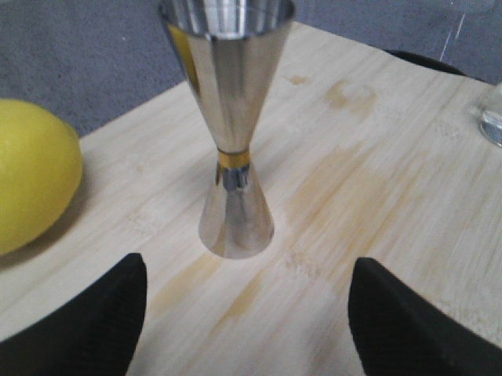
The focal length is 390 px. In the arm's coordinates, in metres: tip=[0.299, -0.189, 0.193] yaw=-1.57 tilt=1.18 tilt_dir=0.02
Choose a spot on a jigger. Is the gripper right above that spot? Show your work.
Jigger: pixel (227, 118)
Going straight down, the gripper lands at: (249, 365)
Gap right in the image ≈ -0.009 m
Gap up in the image ≈ 0.058 m
Image right, in the arm's axes = (cos(yaw), sin(yaw)) = (cos(-1.57), sin(-1.57)) = (0.001, -1.000)
Image up, in the arm's axes = (-sin(yaw), cos(yaw)) = (1.000, 0.001)
Move = gap right × image right + gap up × image up = -0.009 × (0.001, -1.000) + 0.058 × (1.000, 0.001) = (0.058, 0.009) m
Goal = tip + move = (0.299, -0.189) + (0.058, 0.009) = (0.357, -0.180) m
Length of the move = √(0.058² + 0.009²) = 0.059 m
Lined up (within 0.02 m)? 0.059 ≥ 0.02, so no
